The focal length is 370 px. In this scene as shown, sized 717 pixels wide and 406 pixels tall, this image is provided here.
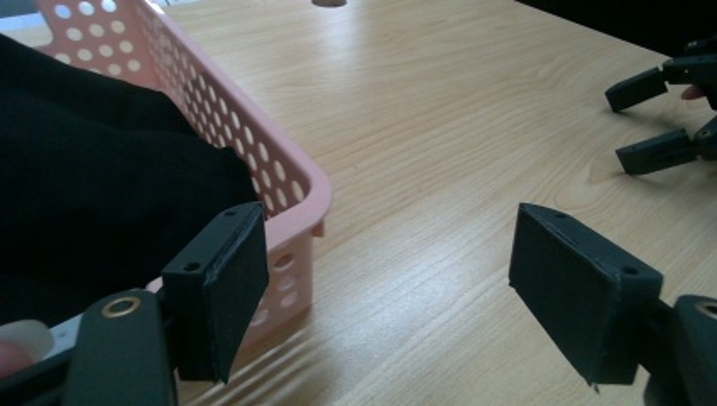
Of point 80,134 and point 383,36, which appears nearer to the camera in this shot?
point 80,134

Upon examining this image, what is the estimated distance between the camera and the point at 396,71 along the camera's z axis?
366 millimetres

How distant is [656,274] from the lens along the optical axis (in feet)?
0.210

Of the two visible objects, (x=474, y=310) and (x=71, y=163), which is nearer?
(x=71, y=163)

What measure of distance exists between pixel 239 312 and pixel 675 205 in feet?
0.984

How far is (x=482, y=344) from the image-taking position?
0.178 m

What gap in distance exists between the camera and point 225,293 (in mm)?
71

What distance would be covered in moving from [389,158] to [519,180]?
93 mm

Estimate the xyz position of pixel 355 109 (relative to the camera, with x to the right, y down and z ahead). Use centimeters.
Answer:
(-0.1, -8.0, 31.6)

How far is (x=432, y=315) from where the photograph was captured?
18.7 centimetres

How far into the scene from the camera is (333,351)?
173mm

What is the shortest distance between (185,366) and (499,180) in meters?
0.235

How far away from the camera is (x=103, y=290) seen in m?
0.132

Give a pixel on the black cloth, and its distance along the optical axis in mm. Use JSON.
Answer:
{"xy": [102, 178], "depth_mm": 128}

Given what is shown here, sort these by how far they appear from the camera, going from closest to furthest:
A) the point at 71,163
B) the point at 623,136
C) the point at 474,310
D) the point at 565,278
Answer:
the point at 565,278 < the point at 71,163 < the point at 474,310 < the point at 623,136

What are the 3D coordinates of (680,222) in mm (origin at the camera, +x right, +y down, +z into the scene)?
(213, 13, 239)

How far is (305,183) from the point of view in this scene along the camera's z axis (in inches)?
5.35

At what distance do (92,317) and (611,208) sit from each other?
28.1 cm
